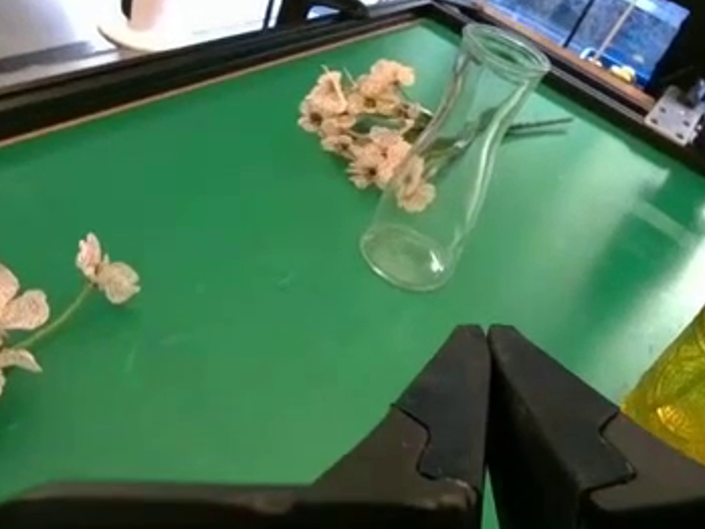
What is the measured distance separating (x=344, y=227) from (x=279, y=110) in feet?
0.430

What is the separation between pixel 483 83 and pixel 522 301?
163 mm

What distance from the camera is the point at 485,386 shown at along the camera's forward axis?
0.082 metres

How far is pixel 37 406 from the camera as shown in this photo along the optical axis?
0.260 meters

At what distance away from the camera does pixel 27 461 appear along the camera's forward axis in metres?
0.244

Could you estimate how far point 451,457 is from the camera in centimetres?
6.3

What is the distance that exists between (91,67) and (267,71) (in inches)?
5.69

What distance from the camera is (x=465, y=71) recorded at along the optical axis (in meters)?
0.290

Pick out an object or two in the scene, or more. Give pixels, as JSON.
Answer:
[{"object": "clear vase", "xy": [443, 176]}]

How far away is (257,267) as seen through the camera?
354mm

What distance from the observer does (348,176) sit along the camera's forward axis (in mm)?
445

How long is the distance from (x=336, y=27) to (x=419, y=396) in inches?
22.91

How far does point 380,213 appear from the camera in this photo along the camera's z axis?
365 mm

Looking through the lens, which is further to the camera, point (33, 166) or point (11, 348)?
point (33, 166)

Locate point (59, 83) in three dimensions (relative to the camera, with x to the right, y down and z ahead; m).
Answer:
(-0.175, -0.109, 0.403)

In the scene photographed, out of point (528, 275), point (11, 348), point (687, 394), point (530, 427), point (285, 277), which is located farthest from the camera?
point (528, 275)

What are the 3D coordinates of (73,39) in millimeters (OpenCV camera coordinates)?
(-984, -800, 2374)

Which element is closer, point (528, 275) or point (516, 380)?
point (516, 380)
